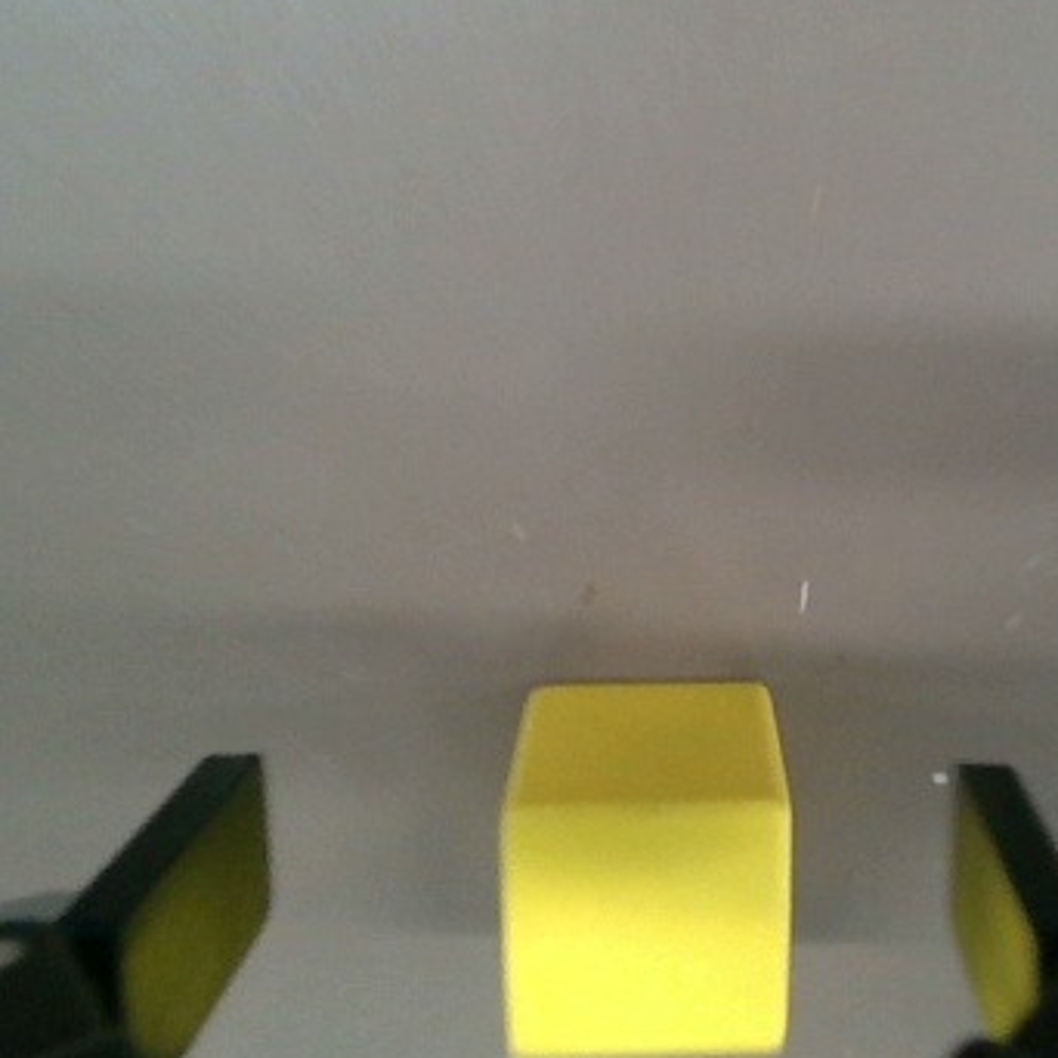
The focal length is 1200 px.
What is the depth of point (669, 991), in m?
0.201
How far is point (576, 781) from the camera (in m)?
0.205
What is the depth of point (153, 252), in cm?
23.1
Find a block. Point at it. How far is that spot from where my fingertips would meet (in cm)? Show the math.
Where the fingertips would meet: pixel (621, 796), depth ≈ 16.4 cm
Block: pixel (648, 867), depth ≈ 19.8 cm
Ahead = object depth − fingertip depth = 19.8 − 16.4 = 3.4 cm
Right of the fingertips ≈ 0.2 cm
Down from the fingertips ≈ 2.4 cm
Distance = √(ahead² + right² + down²) = √(3.4² + 0.2² + 2.4²) = 4.2 cm
